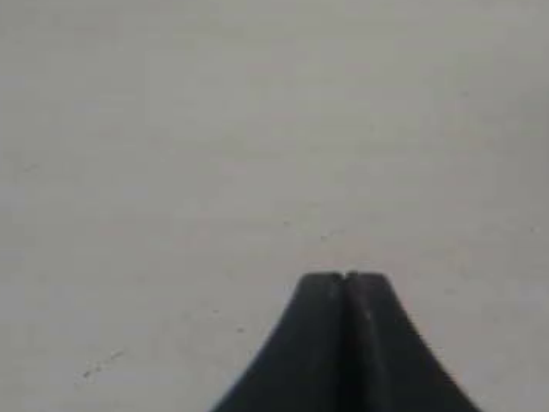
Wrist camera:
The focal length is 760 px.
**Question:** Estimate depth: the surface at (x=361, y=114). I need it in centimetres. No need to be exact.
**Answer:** Around 46 centimetres

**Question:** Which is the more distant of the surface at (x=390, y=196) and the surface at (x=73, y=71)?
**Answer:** The surface at (x=73, y=71)

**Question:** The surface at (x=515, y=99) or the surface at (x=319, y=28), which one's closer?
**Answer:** The surface at (x=515, y=99)

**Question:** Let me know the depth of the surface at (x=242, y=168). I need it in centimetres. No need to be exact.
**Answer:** Around 44 centimetres

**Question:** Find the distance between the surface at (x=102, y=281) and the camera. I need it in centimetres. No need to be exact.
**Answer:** Around 38 centimetres

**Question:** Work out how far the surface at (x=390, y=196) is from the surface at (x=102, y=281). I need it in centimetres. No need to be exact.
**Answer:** Around 15 centimetres

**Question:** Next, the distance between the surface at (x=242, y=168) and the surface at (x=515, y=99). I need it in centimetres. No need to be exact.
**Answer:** Around 18 centimetres

